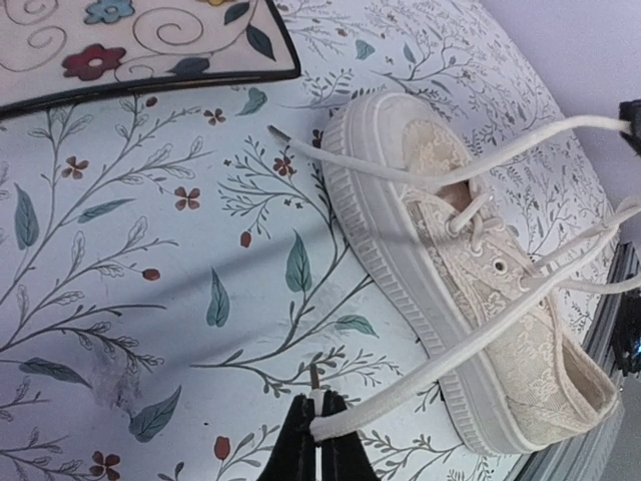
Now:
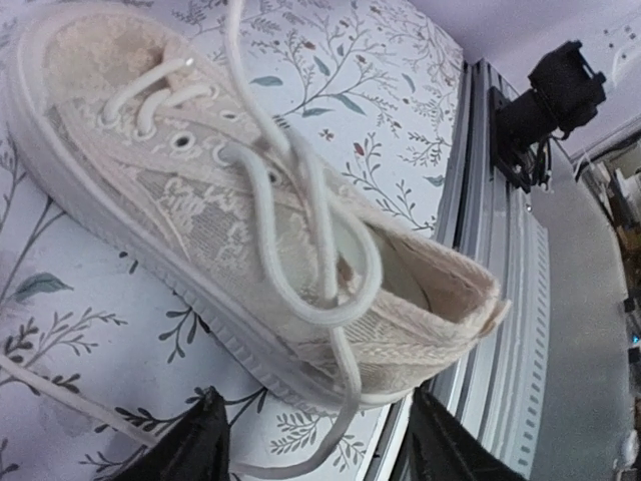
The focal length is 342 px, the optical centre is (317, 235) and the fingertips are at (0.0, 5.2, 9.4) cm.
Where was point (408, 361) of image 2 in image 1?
[566, 426]
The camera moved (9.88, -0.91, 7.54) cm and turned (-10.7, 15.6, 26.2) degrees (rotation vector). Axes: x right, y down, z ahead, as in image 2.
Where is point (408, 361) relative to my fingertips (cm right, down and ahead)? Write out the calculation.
Same point in image 1: (566, 426)
Lens distortion: too large to triangulate
Estimated depth ≈ 9.8 cm
Right of the camera ≈ 2.8 cm
Down from the camera ≈ 3.9 cm
Offset = (right, down, depth) − fingertips = (2.8, 3.9, 9.8) − (0.0, 5.2, 9.4) = (2.8, -1.3, 0.4) cm
Between the fingers? maybe
